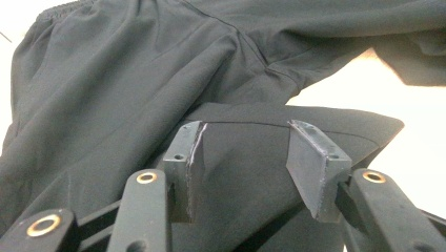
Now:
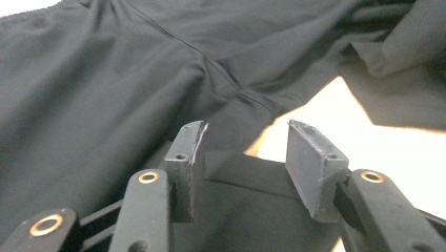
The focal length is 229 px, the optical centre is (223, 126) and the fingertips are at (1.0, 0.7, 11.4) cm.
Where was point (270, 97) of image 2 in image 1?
[297, 70]
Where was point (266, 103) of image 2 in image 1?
[292, 75]
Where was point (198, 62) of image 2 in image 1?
[232, 36]
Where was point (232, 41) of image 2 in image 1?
[265, 16]
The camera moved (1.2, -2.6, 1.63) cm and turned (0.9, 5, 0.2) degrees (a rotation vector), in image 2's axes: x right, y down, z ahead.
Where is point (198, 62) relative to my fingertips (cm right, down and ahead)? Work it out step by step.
Match in image 1: (232, 36)
Lens distortion: small
Without the rotation = (232, 36) rotated by (-0.9, -5, -0.2) degrees = (212, 40)
Shift in y = 40 - 62 = -22 px
Pixels from centre = 40 - 126 = -86 px
Depth = (focal length * move down - pixels from centre * move ahead) / shift = (229 * (-2.6) - (-86) * 1.63) / (-22) = (-595.4 - (-140.18)) / (-22) = -455.22 / (-22) = 20.7 cm
Right of the camera = (x - centre x) * depth / focal length = (198 - 223) * 20.7 / 229 = -2.3 cm
Down from the camera = (y - centre y) * depth / focal length = (62 - 126) * 20.7 / 229 = -5.8 cm
Offset = (right, down, depth) - fingertips = (-2.3, -5.8, 20.7) - (1.0, 0.7, 11.4) = (-3.3, -6.5, 9.3) cm
Between the fingers? no
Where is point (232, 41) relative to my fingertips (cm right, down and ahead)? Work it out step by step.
Match in image 1: (265, 16)
Lens distortion: small
Without the rotation = (265, 16) rotated by (-0.9, -5, -0.2) degrees = (244, 22)
Shift in y = 22 - 41 = -19 px
Pixels from centre = 22 - 126 = -104 px
Depth = (focal length * move down - pixels from centre * move ahead) / shift = (229 * (-2.6) - (-104) * 1.63) / (-19) = (-595.4 - (-169.52)) / (-19) = -425.88 / (-19) = 22.4 cm
Right of the camera = (x - centre x) * depth / focal length = (232 - 223) * 22.4 / 229 = 0.9 cm
Down from the camera = (y - centre y) * depth / focal length = (41 - 126) * 22.4 / 229 = -8.3 cm
Offset = (right, down, depth) - fingertips = (0.9, -8.3, 22.4) - (1.0, 0.7, 11.4) = (-0.1, -9.0, 11.0) cm
Between the fingers? no
